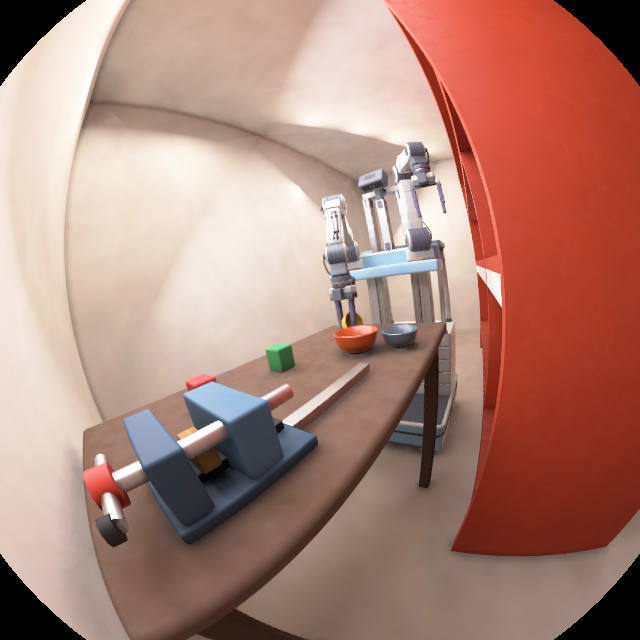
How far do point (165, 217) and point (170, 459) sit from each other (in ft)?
5.264

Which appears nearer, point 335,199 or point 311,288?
point 335,199

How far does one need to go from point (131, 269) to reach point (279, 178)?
164.1 cm

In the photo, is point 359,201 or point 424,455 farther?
point 359,201

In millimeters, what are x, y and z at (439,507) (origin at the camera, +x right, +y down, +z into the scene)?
(524, 822, 726)

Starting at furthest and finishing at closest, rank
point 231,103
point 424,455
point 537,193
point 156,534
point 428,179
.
point 231,103, point 424,455, point 428,179, point 537,193, point 156,534

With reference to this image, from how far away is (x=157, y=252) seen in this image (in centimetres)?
120.4

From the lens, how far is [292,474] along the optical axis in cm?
22.6

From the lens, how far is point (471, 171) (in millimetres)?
708

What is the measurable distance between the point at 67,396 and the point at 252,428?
673 millimetres

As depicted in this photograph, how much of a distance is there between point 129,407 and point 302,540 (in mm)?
1436

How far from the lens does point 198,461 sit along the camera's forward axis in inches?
7.31

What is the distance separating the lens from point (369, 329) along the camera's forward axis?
66.1 centimetres

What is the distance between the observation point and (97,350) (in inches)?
35.31

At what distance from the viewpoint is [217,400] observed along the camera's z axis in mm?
230

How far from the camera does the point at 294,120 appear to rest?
1685 mm

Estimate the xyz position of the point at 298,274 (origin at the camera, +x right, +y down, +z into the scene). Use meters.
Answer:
(-0.207, -0.437, 2.262)

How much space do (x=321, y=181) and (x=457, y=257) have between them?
83.52 inches

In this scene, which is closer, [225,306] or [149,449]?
[149,449]

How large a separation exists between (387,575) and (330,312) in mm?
2415

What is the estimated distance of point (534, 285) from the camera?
1.006 feet

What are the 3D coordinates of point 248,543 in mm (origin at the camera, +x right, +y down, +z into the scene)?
(-61, 191, 134)

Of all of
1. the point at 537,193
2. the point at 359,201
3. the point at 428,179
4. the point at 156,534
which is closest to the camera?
the point at 156,534
